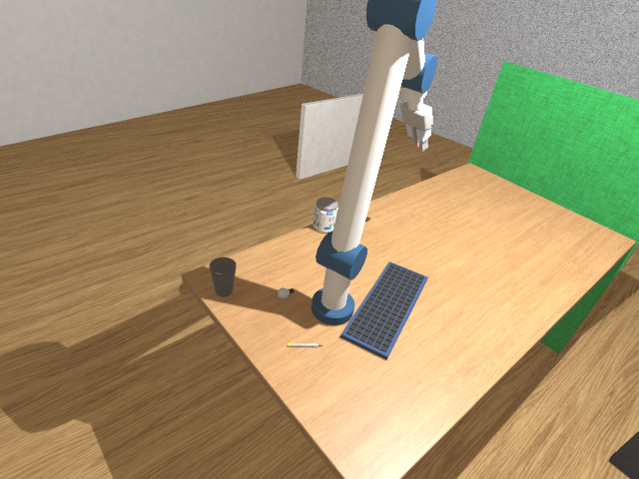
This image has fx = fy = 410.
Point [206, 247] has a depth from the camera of 237 cm.
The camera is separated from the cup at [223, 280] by 108 cm.
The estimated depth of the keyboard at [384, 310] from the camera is 112 cm.
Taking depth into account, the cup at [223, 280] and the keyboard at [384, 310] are 45 cm apart.
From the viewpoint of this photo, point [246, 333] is 103 cm away.
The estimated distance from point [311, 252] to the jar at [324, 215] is 14 cm.
